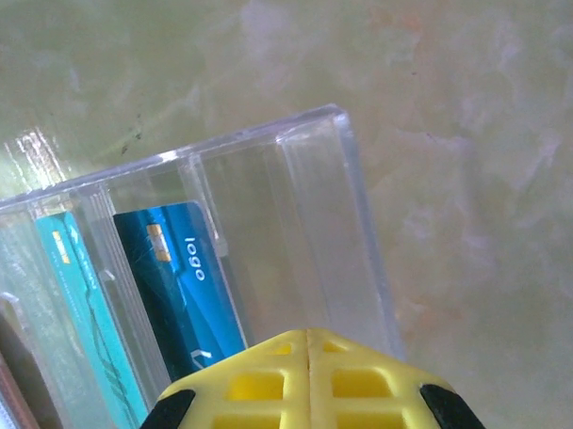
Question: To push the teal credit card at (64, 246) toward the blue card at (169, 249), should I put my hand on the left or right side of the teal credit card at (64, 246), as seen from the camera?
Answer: left

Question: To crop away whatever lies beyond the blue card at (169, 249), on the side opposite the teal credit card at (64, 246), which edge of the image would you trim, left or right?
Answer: right

